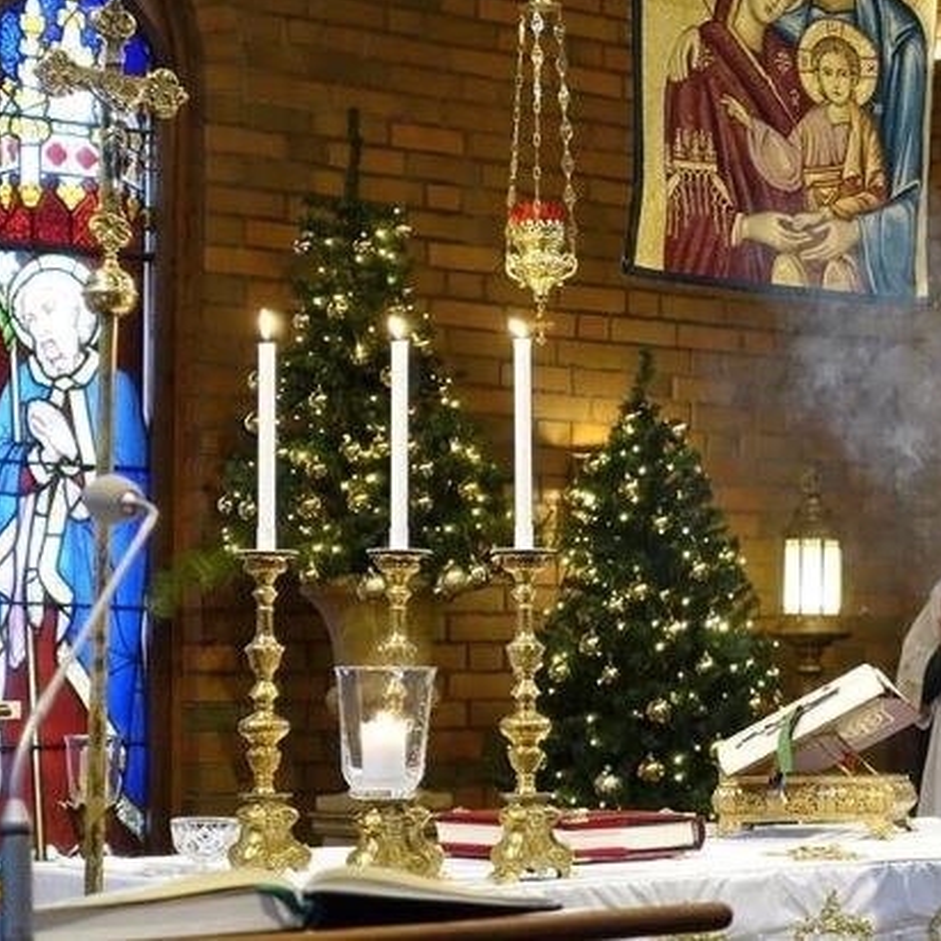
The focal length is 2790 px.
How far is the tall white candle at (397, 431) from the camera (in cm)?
430.5
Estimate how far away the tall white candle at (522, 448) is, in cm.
432.0
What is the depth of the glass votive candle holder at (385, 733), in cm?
430.1
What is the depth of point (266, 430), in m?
4.31
